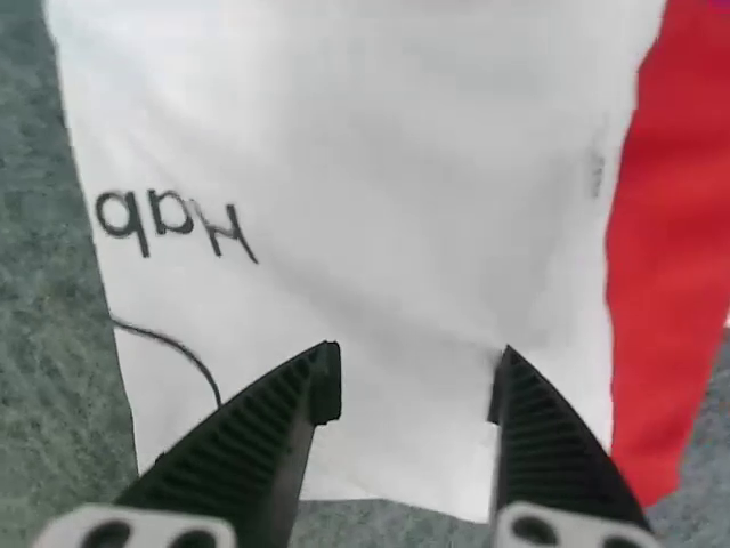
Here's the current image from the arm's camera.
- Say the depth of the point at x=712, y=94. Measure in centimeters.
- around 16.2 cm
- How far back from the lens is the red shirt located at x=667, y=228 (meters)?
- around 0.167 m
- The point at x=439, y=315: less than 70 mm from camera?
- no
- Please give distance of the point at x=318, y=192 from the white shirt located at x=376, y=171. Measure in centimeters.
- around 2.0 cm
